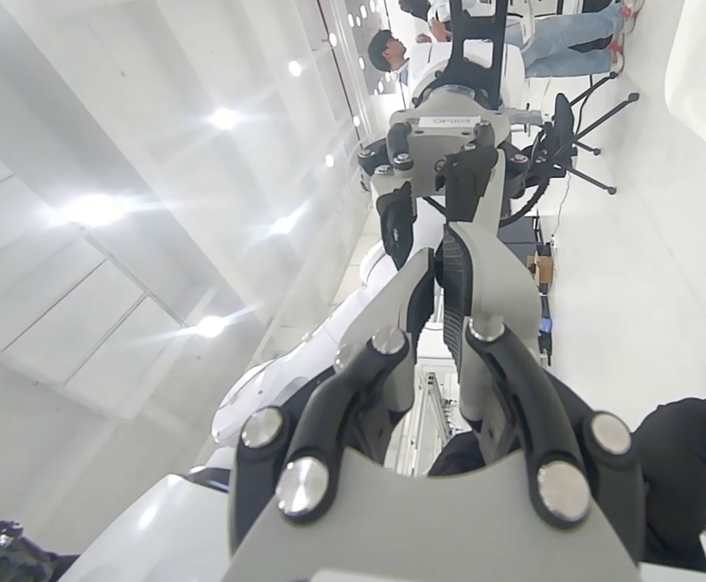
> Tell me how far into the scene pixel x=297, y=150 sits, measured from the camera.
471.8 centimeters
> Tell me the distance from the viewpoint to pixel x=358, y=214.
596.7 centimeters
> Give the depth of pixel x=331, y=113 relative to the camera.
518.1 centimeters
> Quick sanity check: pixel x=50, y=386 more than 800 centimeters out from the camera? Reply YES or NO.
NO
